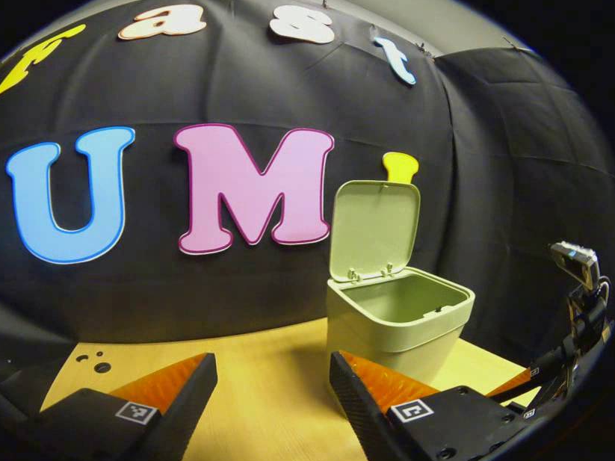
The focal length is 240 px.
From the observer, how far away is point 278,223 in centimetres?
46.2

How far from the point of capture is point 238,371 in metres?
0.39

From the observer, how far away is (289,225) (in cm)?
47.1

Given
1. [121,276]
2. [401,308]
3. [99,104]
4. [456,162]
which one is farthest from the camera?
[456,162]

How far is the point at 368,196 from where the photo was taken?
370 millimetres

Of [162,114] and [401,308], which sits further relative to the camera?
[401,308]

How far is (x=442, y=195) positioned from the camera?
734mm

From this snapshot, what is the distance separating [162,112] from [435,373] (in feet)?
2.20

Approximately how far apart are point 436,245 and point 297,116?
67.4cm

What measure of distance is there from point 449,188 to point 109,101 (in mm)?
971

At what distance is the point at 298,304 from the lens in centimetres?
54.9

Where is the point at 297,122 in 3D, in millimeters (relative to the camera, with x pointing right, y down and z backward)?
(-11, -243, -434)

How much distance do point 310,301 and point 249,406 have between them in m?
0.32

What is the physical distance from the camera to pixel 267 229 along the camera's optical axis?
1.512 ft

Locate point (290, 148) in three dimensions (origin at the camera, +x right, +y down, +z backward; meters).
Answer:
(-0.028, -0.181, -0.437)

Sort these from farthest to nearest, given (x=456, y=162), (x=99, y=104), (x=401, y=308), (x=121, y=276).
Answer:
(x=456, y=162) > (x=401, y=308) > (x=121, y=276) > (x=99, y=104)

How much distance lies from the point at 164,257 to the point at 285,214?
24.6cm

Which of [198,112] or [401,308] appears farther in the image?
[401,308]

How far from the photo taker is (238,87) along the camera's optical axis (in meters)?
0.36

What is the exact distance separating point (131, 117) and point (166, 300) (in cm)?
38.9

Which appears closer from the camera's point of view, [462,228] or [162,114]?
[162,114]

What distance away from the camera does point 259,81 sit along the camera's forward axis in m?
0.37

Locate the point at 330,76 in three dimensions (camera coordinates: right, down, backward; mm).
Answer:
(73, -406, -448)
